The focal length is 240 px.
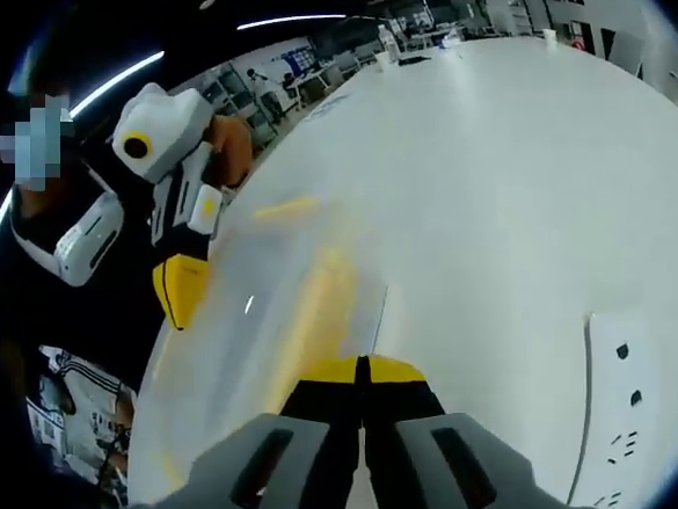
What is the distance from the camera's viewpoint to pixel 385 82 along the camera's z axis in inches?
25.88

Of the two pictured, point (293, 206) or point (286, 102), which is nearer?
point (293, 206)

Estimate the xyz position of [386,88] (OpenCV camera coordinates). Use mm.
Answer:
(130, -489, 592)

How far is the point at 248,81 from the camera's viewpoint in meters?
3.953

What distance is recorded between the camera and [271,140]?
4.444 m

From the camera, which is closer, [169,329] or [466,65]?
[169,329]

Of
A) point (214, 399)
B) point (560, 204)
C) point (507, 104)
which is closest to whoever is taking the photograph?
point (560, 204)

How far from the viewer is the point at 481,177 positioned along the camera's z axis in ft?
0.672

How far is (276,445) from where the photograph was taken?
4.7cm

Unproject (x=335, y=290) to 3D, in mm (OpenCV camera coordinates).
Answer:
(-3, 31, 209)

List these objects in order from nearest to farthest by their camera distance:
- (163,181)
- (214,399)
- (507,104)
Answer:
(163,181)
(214,399)
(507,104)

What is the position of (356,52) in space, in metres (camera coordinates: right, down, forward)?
(0.305, -5.029, 4.565)

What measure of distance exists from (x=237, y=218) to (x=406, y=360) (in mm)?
403

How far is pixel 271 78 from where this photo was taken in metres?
4.306

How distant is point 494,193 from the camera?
18.6cm

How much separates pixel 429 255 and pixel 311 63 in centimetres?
650.2

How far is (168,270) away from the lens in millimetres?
137

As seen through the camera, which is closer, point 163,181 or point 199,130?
point 199,130

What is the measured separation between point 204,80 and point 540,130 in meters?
5.226

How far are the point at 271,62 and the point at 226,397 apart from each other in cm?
624.1

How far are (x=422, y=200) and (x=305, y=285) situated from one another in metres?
0.141

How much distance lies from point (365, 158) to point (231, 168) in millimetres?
204

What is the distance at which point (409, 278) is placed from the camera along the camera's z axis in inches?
7.08
